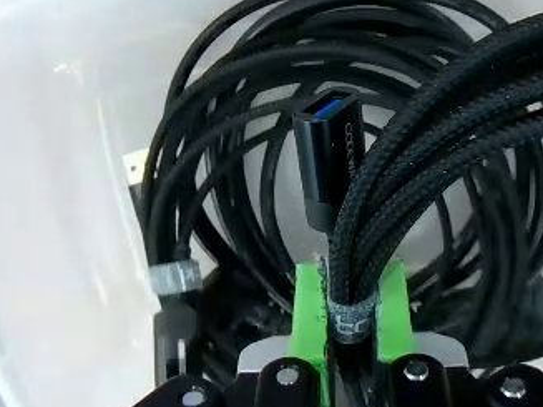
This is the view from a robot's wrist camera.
### Please report the distance between the lens and pixel (196,303). Tell me briefly.
9.2 inches from the camera.

### Are the camera and pixel (113,256) separated by more than 27 inches? Return a boolean.
false

### Are the camera and pixel (118,213) separated by more than 28 inches? Return a boolean.
false

### Does pixel (281,289) lie beyond 6 inches of the camera? Return a boolean.
true

### I want to know how far pixel (196,303) is from pixel (32,78). Tell me briefly.
approx 5.5 inches

### How far into the scene is pixel (276,364), counting from the camera? Tell me briefly.
Approximately 4.3 inches.

### Camera-to-pixel (32,78) range? Tell me briefly.
Roughly 10.9 inches.

